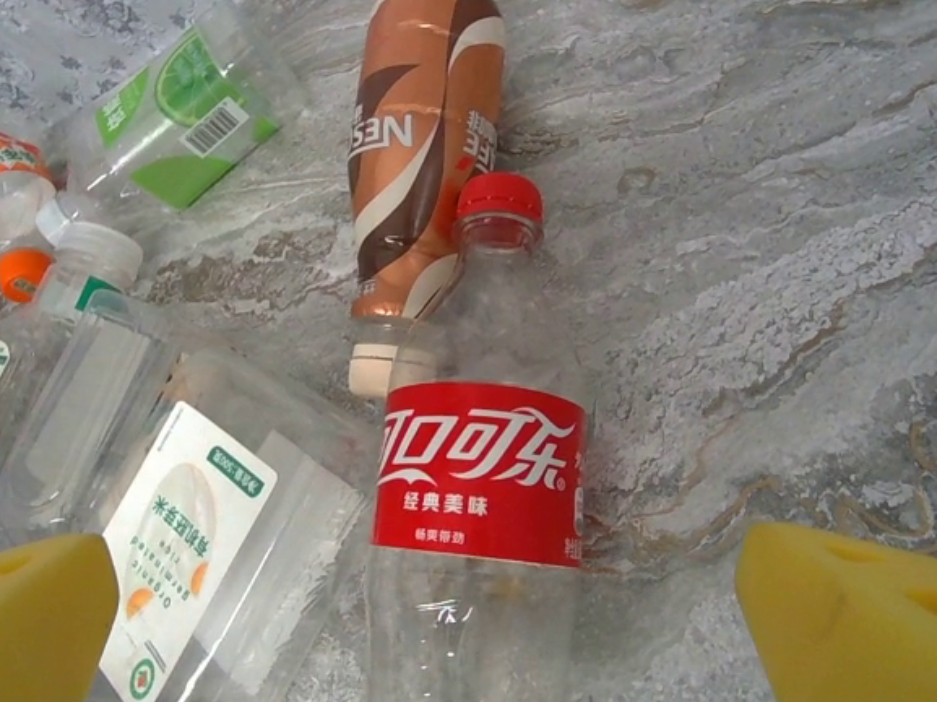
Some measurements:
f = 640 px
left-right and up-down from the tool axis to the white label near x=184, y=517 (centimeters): 8.1 left; 8.2 down
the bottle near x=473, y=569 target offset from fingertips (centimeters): 1.4 right; 6.5 down; 5.9 forward
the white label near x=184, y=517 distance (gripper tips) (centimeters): 15.2
